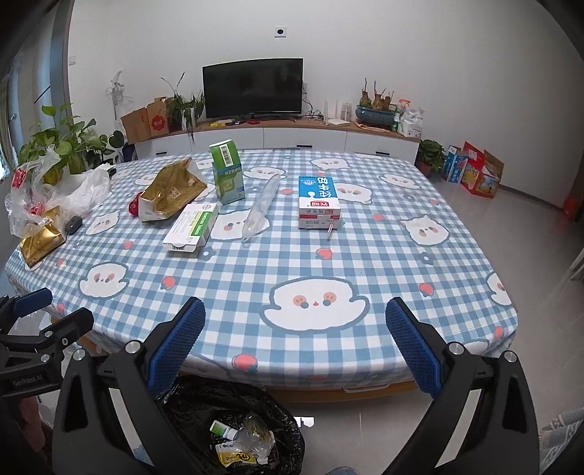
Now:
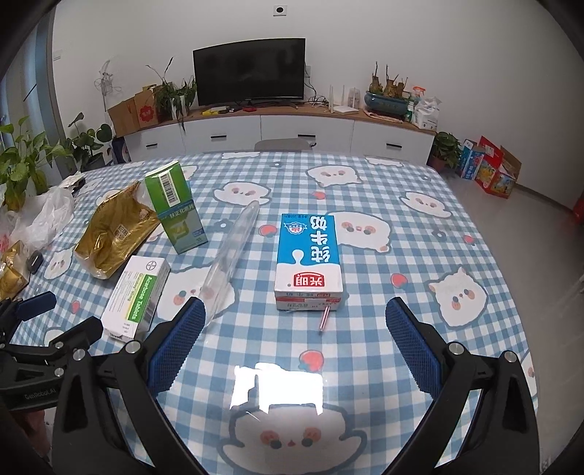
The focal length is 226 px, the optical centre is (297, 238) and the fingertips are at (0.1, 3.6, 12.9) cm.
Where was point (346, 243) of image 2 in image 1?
[341, 198]
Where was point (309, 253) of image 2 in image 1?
[318, 193]
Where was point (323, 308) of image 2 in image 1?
[329, 226]
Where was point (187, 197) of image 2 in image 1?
[237, 162]
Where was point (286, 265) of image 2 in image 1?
[305, 198]
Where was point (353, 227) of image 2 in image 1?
[345, 190]
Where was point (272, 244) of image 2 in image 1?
[291, 198]
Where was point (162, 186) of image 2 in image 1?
[221, 153]
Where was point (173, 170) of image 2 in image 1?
[229, 144]
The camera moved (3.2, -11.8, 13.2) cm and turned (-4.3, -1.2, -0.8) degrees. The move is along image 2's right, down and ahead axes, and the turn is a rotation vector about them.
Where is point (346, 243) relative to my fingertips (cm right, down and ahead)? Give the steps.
Match in image 1: (341, 198)
Lens distortion: small
With the camera's turn undone = (341, 198) rotated by (4.3, 1.2, 0.8) degrees = (347, 181)
Shift in y = 181 - 243 = -62 px
Pixels from centre = 181 - 238 = -57 px
Depth = (focal length · move down - pixels from centre · move ahead) / shift = (226 · (-11.8) - (-57) · 13.2) / (-62) = (-2666.8 - (-752.4)) / (-62) = -1914.4 / (-62) = 30.9 cm
Right of the camera = (x - centre x) · depth / focal length = (346 - 297) · 30.9 / 226 = 6.7 cm
Down from the camera = (y - centre y) · depth / focal length = (243 - 238) · 30.9 / 226 = 0.7 cm
Offset = (right, down, depth) - fingertips = (6.7, 0.7, 30.9) - (0.1, 3.6, 12.9) = (6.6, -2.9, 18.0) cm
Would the fingertips close on that exact spot? no
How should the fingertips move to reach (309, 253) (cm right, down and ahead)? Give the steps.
Match in image 1: (318, 193)
Lens distortion: small
With the camera's turn undone = (318, 193) rotated by (4.3, 1.2, 0.8) degrees = (324, 175)
Shift in y = 175 - 253 = -78 px
Pixels from centre = 175 - 238 = -63 px
Depth = (focal length · move down - pixels from centre · move ahead) / shift = (226 · (-11.8) - (-63) · 13.2) / (-78) = (-2666.8 - (-831.6)) / (-78) = -1835.2 / (-78) = 23.5 cm
Right of the camera = (x - centre x) · depth / focal length = (309 - 297) · 23.5 / 226 = 1.2 cm
Down from the camera = (y - centre y) · depth / focal length = (253 - 238) · 23.5 / 226 = 1.6 cm
Offset = (right, down, depth) - fingertips = (1.2, 1.6, 23.5) - (0.1, 3.6, 12.9) = (1.1, -2.0, 10.6) cm
Would the fingertips close on that exact spot? no
